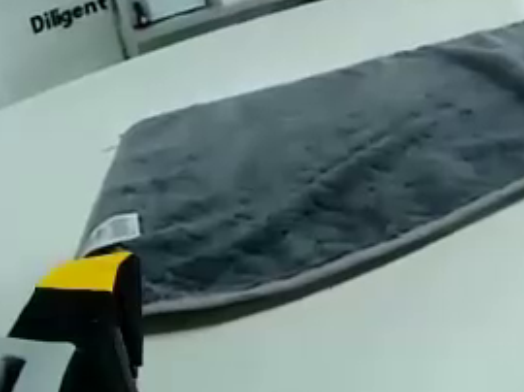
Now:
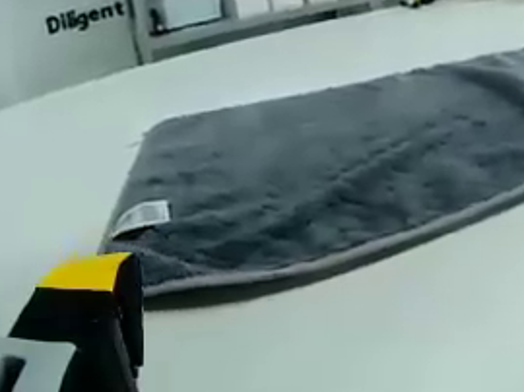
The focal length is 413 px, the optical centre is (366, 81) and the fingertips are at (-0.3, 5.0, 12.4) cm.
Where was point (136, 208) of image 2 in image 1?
[107, 223]
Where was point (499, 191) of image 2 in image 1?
[489, 189]
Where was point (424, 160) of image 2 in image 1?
[406, 155]
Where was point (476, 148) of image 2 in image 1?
[462, 140]
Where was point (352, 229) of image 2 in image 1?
[330, 241]
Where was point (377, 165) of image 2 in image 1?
[356, 164]
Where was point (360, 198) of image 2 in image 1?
[338, 204]
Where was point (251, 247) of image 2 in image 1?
[222, 264]
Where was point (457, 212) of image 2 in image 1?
[444, 216]
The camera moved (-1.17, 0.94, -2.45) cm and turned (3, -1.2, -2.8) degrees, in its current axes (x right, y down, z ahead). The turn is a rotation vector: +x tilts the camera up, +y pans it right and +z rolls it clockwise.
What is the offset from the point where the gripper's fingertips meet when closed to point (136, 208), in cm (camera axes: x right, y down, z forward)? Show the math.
Same point in image 1: (107, 223)
Lens distortion: too large to triangulate
Depth by eye ≈ 26.4 cm
Right of the camera ≈ -17.3 cm
Down from the camera ≈ 9.5 cm
Offset = (right, down, depth) - fingertips = (-17.3, 9.5, 26.4) - (-0.3, 5.0, 12.4) = (-17.0, 4.5, 14.0) cm
Between the fingers? no
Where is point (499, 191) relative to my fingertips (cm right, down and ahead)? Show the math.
Same point in image 1: (489, 189)
Lens distortion: large, but it mostly cancels out here
Corrected for the turn = (489, 189) rotated by (-3, 1.2, 2.8) degrees = (494, 219)
Shift in y = 219 - 191 = 28 px
Pixels from centre = 219 - 81 = 138 px
Depth = (focal length · move down - pixels from centre · move ahead) / shift = (413 · 0.94 - 138 · (-2.45)) / 28 = (388.22 - (-338.1)) / 28 = 726.32 / 28 = 25.9 cm
Right of the camera ≈ 8.9 cm
Down from the camera ≈ 7.3 cm
Offset = (right, down, depth) - fingertips = (8.9, 7.3, 25.9) - (-0.3, 5.0, 12.4) = (9.2, 2.3, 13.5) cm
Between the fingers? no
